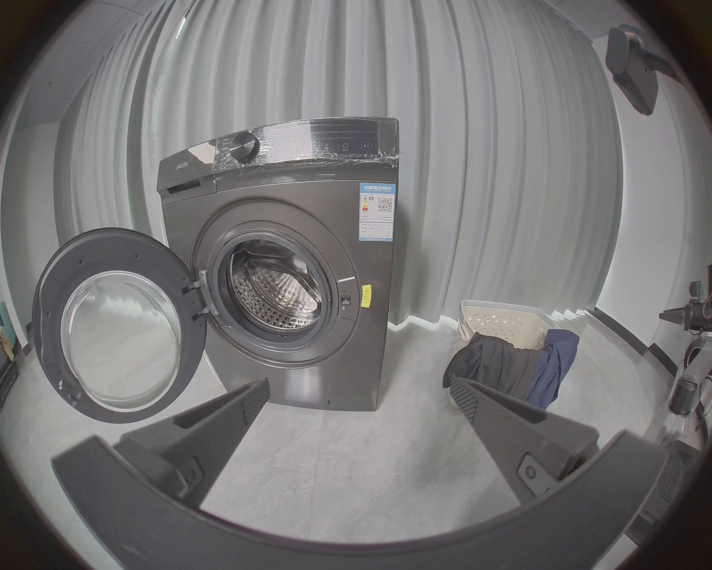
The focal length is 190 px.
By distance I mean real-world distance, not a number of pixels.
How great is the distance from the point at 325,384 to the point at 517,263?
126.5cm

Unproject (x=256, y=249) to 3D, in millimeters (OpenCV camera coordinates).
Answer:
(-379, -135, 683)

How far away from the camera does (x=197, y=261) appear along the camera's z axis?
0.416m

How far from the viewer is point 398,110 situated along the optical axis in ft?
2.272

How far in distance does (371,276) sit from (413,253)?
2.083 feet

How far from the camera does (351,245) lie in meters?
0.379

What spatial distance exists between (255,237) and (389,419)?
27.79 inches

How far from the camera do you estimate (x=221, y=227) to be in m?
0.378

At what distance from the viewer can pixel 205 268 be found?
42.5 cm

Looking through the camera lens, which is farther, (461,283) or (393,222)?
(461,283)

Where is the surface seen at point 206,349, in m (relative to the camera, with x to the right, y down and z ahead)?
(-0.502, 0.218, 0.532)

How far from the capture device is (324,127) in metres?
0.290

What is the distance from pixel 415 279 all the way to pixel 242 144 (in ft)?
3.251

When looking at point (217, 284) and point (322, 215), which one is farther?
point (217, 284)

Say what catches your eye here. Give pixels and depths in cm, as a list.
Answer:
- perforated steel drum (279, 286): 75.2 cm

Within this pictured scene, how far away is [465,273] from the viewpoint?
3.283ft

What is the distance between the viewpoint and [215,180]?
0.323 metres

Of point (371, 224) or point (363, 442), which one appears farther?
point (363, 442)
